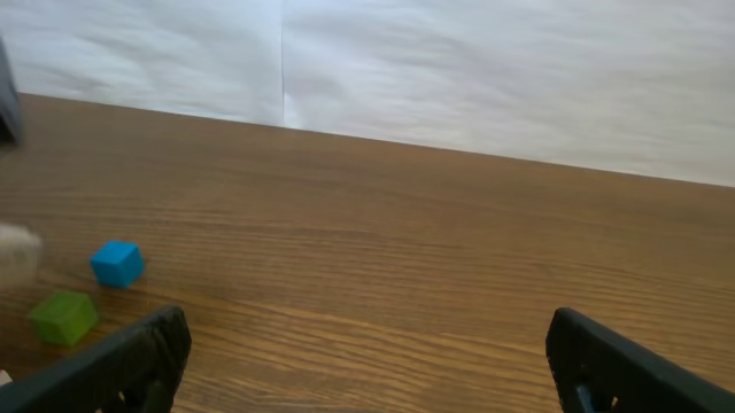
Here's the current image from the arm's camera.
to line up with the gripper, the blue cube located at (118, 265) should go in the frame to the right.
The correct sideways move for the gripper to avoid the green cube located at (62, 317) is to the right.
